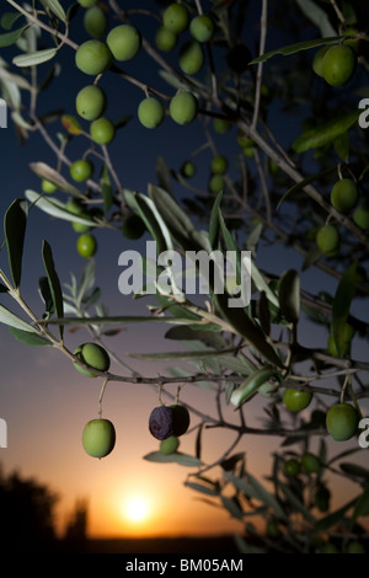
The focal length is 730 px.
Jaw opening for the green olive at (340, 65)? Approx. 1.9 centimeters.
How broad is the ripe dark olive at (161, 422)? Approx. 1.3 centimeters.
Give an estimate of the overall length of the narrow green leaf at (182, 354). Approx. 5.0 centimeters.
